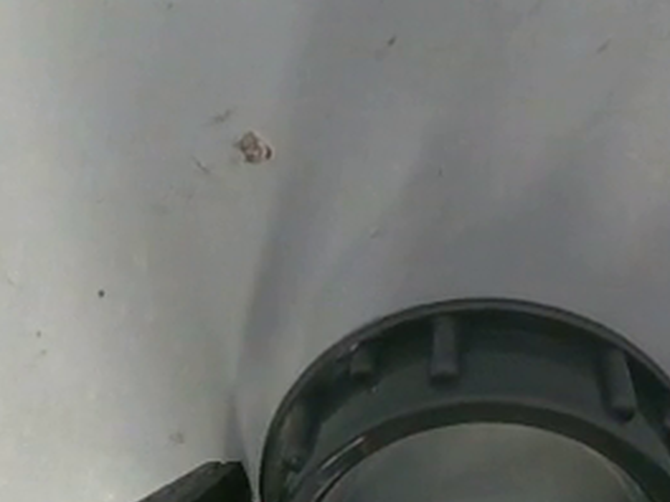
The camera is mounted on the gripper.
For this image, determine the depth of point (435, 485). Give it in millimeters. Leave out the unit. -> 122
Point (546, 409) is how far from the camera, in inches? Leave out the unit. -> 4.6
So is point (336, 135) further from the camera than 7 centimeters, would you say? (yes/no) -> yes
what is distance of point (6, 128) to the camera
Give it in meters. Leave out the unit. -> 0.142
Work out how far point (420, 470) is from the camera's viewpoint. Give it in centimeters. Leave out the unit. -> 12.2
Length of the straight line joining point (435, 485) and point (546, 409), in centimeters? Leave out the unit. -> 1.7
